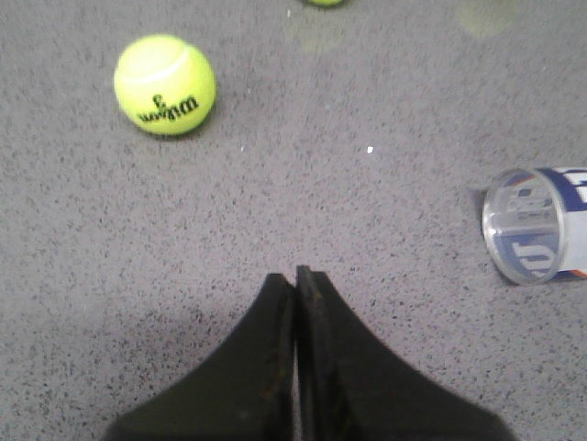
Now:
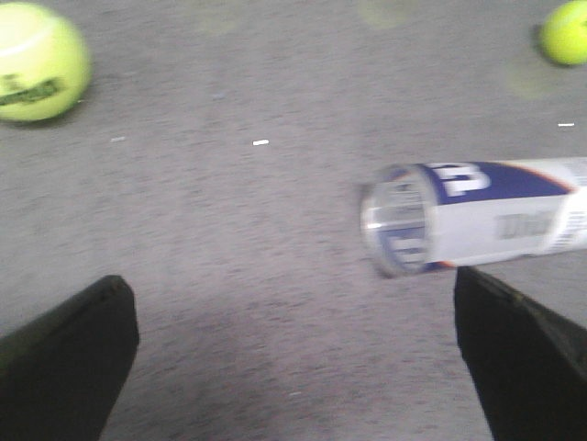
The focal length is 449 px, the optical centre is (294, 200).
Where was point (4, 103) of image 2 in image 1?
[152, 119]
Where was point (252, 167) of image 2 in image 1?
[364, 172]
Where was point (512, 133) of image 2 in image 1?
out of view
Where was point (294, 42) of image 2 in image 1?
[397, 55]
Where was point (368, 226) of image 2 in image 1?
[489, 231]
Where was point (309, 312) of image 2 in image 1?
[430, 314]
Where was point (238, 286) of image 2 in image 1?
[358, 284]
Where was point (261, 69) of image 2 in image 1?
[367, 81]
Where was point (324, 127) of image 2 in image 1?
[432, 133]
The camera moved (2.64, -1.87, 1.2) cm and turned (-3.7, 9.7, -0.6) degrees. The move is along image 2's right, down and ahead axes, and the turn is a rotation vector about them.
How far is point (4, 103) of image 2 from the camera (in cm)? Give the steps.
Same point in image 1: (152, 119)
Lens distortion: small
Corrected for the turn = (152, 119) rotated by (3.7, -9.7, 0.6) degrees = (61, 79)
Parallax in x = 61 - 4 = 57 px
Pixels from centre = 61 - 294 = -233 px
Depth = (focal length * move right - pixels from centre * move ahead) / parallax = (449 * 2.64 - (-233) * 1.2) / 57 = (1185.36 - (-279.6)) / 57 = 1464.96 / 57 = 25.7 cm
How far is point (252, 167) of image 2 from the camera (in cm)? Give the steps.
Same point in image 1: (364, 172)
Lens distortion: small
Corrected for the turn = (364, 172) rotated by (3.7, -9.7, 0.6) degrees = (288, 144)
Parallax in x = 288 - 252 = 36 px
Pixels from centre = 288 - 294 = -6 px
Depth = (focal length * move right - pixels from centre * move ahead) / parallax = (449 * 2.64 - (-6) * 1.2) / 36 = (1185.36 - (-7.2)) / 36 = 1192.56 / 36 = 33.1 cm
